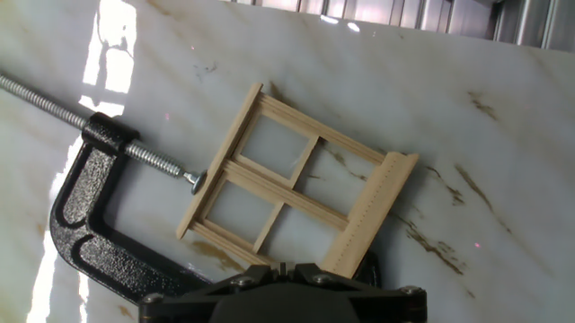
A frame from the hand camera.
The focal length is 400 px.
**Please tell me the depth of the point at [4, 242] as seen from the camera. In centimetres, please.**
It's about 37.5 centimetres away.

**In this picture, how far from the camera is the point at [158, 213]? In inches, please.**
14.3 inches.

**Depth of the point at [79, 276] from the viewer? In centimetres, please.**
37.0 centimetres or so.

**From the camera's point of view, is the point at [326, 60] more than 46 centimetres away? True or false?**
False

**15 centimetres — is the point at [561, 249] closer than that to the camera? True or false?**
False

